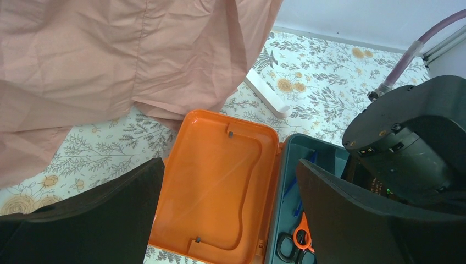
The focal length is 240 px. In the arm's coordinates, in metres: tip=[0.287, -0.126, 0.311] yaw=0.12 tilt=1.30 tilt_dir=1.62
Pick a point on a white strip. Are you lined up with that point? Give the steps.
White strip: at (278, 107)
Spot straight below the gripper: (196, 207)
Error right in the image ~ 0.171 m
Error up in the image ~ 0.225 m
Image right, in the arm's axes = (cos(yaw), sin(yaw)) = (cos(0.12), sin(0.12)) = (0.993, 0.120)
Image up, in the arm's axes = (-sin(yaw), cos(yaw)) = (-0.120, 0.993)
Move = error right * image right + error up * image up = 0.171 * (0.993, 0.120) + 0.225 * (-0.120, 0.993) = (0.143, 0.244) m
Target = tip + move = (0.287, -0.126) + (0.143, 0.244) = (0.430, 0.118) m
Distance to move = sqrt(0.143**2 + 0.244**2) = 0.283 m
Lined up (within 0.02 m)? 0.283 >= 0.02, so no
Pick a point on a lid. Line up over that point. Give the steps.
Lid: at (214, 212)
Spot straight below the gripper: (196, 207)
Error right in the image ~ 0.026 m
Error up in the image ~ -0.006 m
Image right, in the arm's axes = (cos(yaw), sin(yaw)) = (cos(0.12), sin(0.12)) = (0.993, 0.120)
Image up, in the arm's axes = (-sin(yaw), cos(yaw)) = (-0.120, 0.993)
Move = error right * image right + error up * image up = 0.026 * (0.993, 0.120) + (-0.006) * (-0.120, 0.993) = (0.027, -0.003) m
Target = tip + move = (0.287, -0.126) + (0.027, -0.003) = (0.314, -0.129) m
Distance to move = sqrt(0.027**2 + (-0.003)**2) = 0.027 m
Lined up before the move (within 0.02 m)? 0.027 >= 0.02, so no
